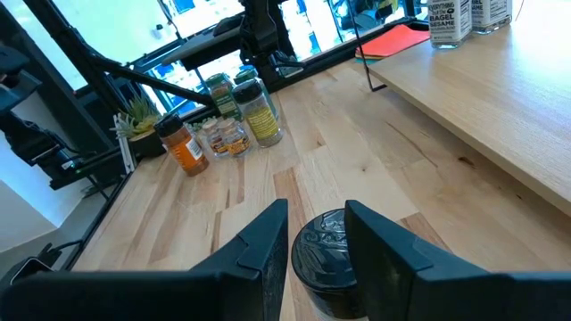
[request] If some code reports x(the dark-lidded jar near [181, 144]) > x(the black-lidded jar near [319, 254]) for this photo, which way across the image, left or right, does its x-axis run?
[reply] left
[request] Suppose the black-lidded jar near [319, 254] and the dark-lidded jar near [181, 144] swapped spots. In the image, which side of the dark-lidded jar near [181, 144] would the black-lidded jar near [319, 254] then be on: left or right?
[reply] left
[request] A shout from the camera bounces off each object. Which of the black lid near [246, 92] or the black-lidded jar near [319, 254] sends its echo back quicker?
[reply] the black-lidded jar
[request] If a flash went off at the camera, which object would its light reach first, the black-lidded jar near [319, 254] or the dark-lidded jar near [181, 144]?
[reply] the black-lidded jar
